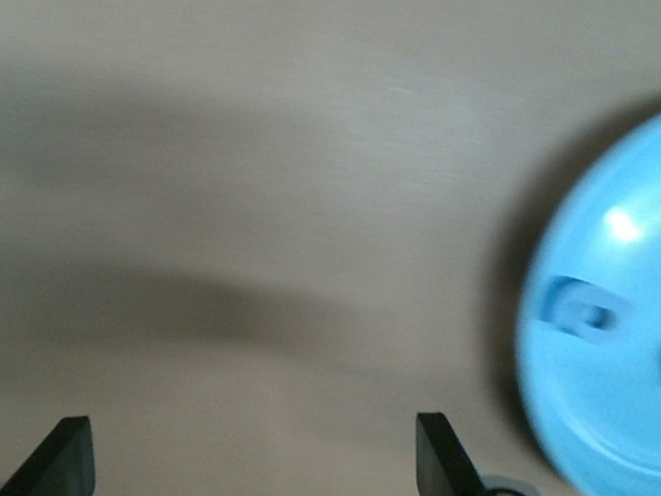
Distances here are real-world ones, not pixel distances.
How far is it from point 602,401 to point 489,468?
0.059m

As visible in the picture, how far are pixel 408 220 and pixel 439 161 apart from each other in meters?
0.028

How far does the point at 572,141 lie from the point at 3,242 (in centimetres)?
24.2

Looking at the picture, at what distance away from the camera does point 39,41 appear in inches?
8.06

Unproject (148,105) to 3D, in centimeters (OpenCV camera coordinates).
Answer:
(-7.3, -5.7, 21.5)

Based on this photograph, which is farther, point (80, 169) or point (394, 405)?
point (394, 405)

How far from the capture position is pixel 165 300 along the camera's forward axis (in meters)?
0.231

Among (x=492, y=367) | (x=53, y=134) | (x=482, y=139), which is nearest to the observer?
(x=53, y=134)

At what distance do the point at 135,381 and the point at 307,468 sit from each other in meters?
0.087

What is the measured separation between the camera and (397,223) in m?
0.236

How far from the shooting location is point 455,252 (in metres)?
0.241

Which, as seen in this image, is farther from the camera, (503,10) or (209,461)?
(209,461)

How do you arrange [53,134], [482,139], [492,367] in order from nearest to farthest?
[53,134], [482,139], [492,367]

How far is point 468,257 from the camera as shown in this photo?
0.242 metres

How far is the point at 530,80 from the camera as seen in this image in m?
0.230

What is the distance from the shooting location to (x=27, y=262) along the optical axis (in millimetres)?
221

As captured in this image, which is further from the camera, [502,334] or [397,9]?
[502,334]

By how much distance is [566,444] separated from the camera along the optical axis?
0.246 meters

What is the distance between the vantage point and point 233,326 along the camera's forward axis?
237 millimetres

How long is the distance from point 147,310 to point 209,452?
0.233 ft

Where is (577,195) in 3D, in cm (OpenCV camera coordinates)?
(9.5, -2.0, 21.7)

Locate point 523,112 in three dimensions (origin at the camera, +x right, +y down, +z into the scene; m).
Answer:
(0.080, -0.057, 0.232)

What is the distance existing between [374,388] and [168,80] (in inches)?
6.25
